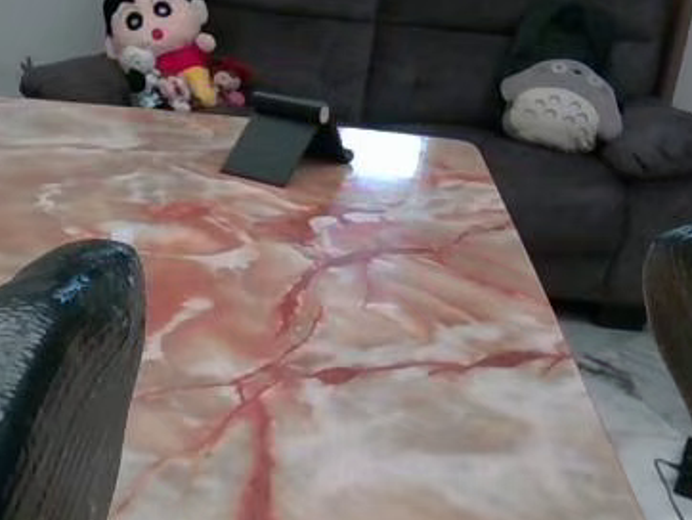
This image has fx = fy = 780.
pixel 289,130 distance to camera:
69.3 cm
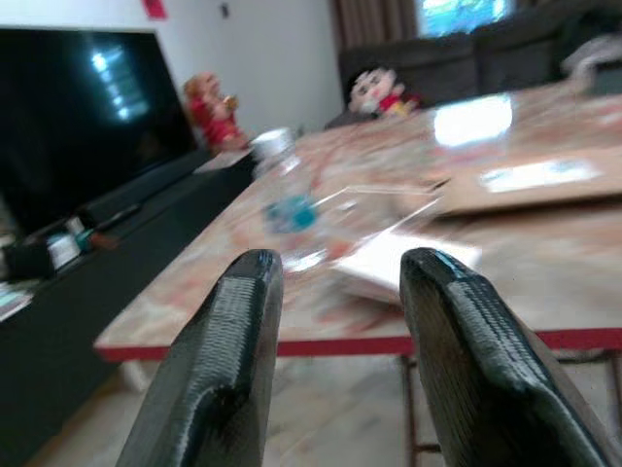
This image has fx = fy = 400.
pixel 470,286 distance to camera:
7.1 cm
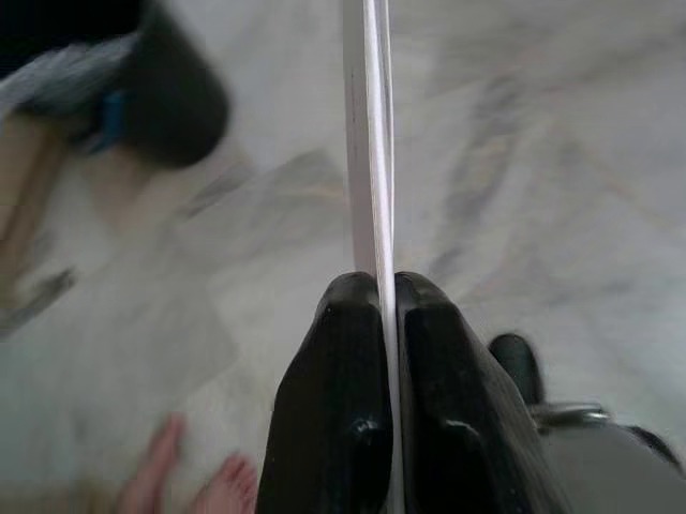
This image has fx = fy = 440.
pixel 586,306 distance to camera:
62.8 cm
